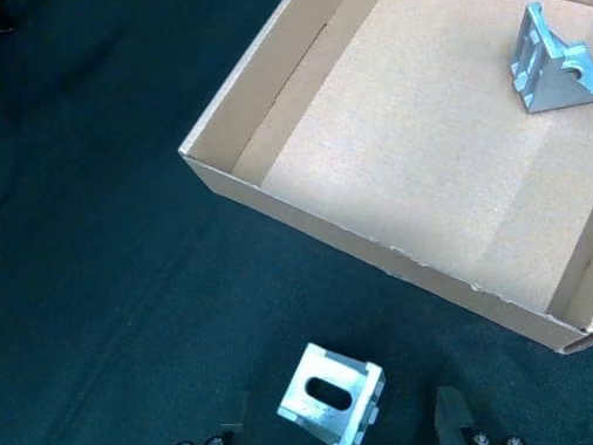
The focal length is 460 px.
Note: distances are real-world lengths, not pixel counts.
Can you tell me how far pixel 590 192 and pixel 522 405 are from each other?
0.108 metres

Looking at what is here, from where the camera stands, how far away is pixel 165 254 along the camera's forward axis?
255 millimetres

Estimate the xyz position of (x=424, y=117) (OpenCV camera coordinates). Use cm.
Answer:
(7.1, -5.8, 25.6)

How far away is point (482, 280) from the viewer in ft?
0.701

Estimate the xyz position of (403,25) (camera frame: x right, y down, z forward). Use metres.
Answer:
(0.066, -0.121, 0.285)

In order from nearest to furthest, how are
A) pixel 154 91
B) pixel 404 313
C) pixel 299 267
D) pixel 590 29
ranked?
pixel 404 313 < pixel 299 267 < pixel 590 29 < pixel 154 91

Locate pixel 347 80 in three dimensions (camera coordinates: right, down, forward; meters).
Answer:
(0.030, -0.084, 0.277)

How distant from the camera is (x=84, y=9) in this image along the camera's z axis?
354 mm

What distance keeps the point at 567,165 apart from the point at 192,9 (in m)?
0.263

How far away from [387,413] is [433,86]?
0.178m

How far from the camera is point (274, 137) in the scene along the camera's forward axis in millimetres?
271

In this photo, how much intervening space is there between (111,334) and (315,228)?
0.122m

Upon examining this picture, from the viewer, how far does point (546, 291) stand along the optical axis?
20.6 cm

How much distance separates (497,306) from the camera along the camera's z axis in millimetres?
184

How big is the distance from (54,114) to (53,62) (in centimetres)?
4.8

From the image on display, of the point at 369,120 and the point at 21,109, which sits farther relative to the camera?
the point at 21,109

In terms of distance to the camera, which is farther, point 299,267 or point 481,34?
point 481,34

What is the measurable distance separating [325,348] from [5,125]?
268 mm

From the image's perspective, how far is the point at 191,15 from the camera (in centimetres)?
33.0

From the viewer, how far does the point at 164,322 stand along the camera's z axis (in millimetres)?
239

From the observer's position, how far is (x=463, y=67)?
0.866ft

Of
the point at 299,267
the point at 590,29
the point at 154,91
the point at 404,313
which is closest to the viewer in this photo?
the point at 404,313

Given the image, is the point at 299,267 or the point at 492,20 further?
the point at 492,20
